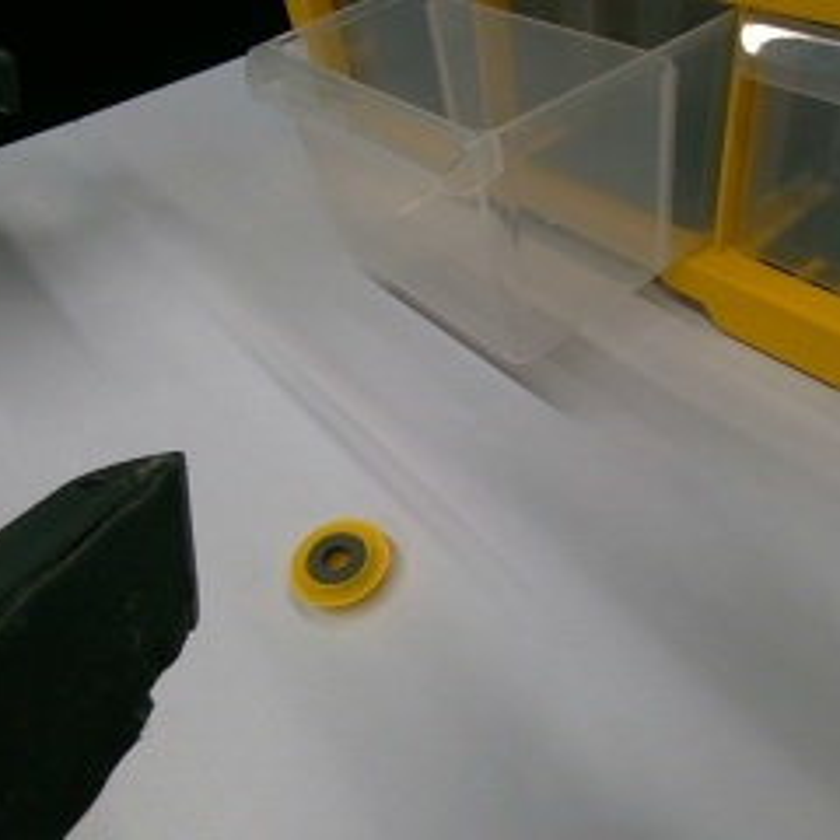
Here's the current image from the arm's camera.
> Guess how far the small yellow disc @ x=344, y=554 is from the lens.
Approximately 228 mm
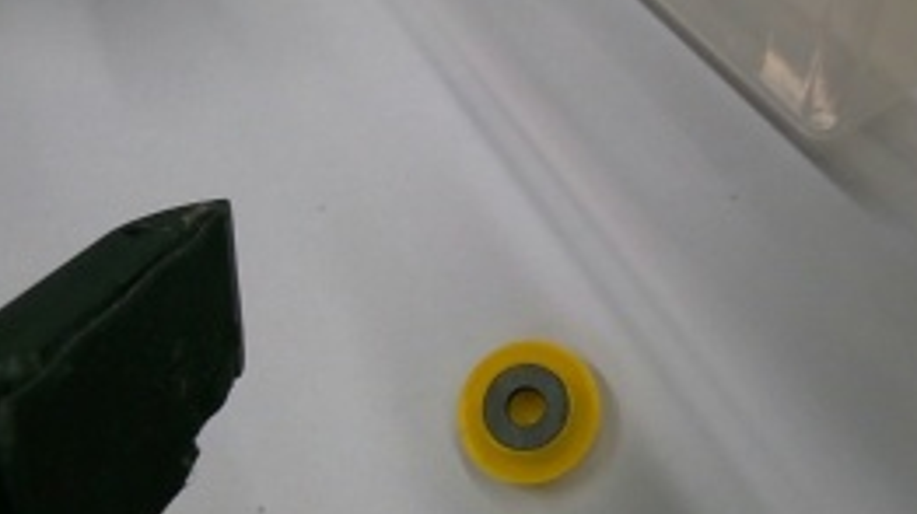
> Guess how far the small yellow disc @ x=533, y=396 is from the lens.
Approximately 160 mm
